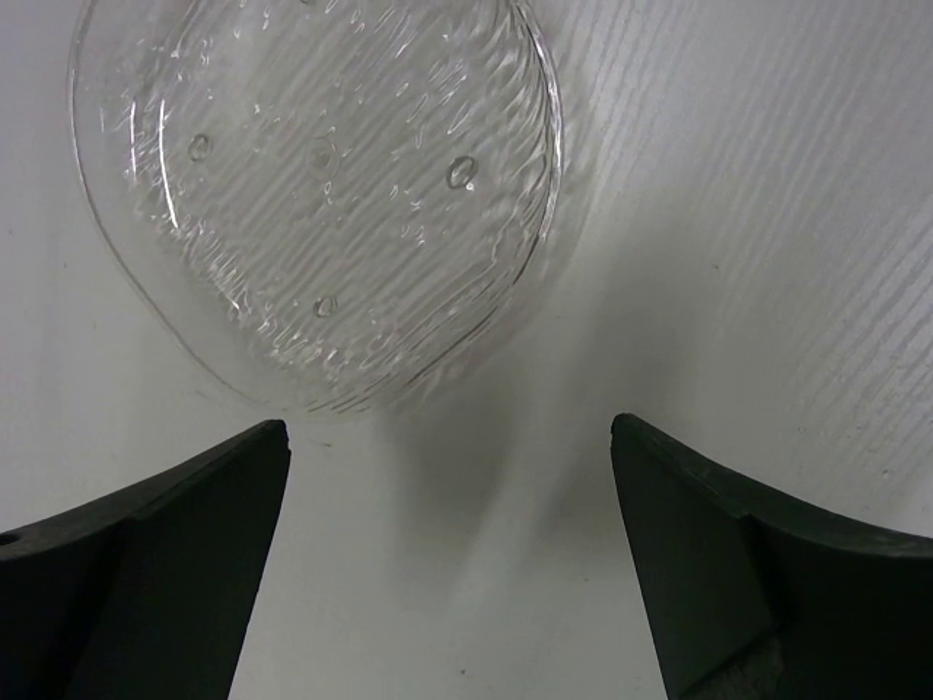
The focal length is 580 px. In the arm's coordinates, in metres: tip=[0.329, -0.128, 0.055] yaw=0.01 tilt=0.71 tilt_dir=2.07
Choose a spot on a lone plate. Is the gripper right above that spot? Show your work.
Lone plate: at (322, 204)
Going straight down, the gripper lands at: (489, 392)
Offset right in the picture ≈ -0.051 m
Offset up in the picture ≈ 0.057 m
Picture right, in the arm's axes = (cos(yaw), sin(yaw)) = (cos(0.01), sin(0.01)) = (1.000, 0.010)
Picture up, in the arm's axes = (-sin(yaw), cos(yaw)) = (-0.010, 1.000)
Move = offset right · picture right + offset up · picture up = -0.051 · (1.000, 0.010) + 0.057 · (-0.010, 1.000) = (-0.052, 0.056) m
New position = tip + move = (0.329, -0.128) + (-0.052, 0.056) = (0.277, -0.072) m
Length of the move = √((-0.052)² + 0.056²) = 0.076 m
Lined up (within 0.02 m)? 0.076 ≥ 0.02, so no
